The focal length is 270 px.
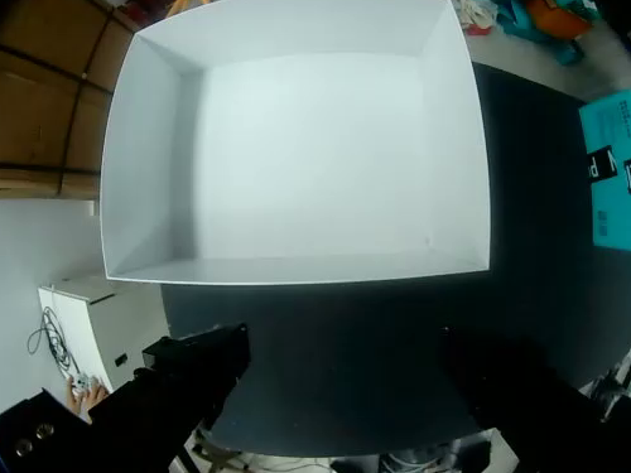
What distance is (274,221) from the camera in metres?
0.34

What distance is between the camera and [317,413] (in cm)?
36.1

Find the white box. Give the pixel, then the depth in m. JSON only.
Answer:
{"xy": [311, 124], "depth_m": 0.332}

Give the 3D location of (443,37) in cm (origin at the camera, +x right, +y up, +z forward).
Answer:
(14.8, 23.6, 22.4)

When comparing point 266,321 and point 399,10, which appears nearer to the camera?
point 399,10

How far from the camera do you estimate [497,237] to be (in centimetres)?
33.0

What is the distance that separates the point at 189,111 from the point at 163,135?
56mm

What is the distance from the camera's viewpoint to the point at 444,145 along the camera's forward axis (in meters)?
0.27

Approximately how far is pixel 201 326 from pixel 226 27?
42.0cm

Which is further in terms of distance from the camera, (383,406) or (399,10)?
(383,406)

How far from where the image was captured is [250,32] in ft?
0.88

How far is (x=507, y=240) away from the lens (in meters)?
0.33

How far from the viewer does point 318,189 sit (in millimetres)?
337

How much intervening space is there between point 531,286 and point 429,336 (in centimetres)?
19.8

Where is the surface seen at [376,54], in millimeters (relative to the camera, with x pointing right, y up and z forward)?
(85, 265, 318)

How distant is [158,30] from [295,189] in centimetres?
29.8

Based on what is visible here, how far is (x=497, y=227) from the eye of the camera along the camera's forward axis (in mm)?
329
